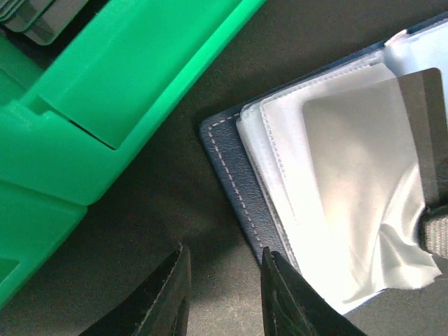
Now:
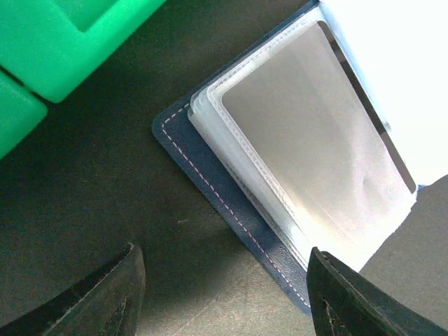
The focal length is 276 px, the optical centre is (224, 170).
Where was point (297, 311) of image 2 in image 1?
out of view
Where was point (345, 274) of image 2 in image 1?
on the gripper
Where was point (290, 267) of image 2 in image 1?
hidden
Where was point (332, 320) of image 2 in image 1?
on the gripper
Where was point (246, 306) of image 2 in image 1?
out of view
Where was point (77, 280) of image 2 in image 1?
on the gripper
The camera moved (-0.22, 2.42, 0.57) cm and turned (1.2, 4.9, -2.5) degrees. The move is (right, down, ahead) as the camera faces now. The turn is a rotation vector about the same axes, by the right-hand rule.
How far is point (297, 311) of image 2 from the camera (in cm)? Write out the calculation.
In image 1: out of view, so can't triangulate
Estimated depth: about 12.0 cm
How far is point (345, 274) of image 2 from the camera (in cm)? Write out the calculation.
In image 1: it moves with the camera, so can't triangulate
Estimated depth: about 7.1 cm
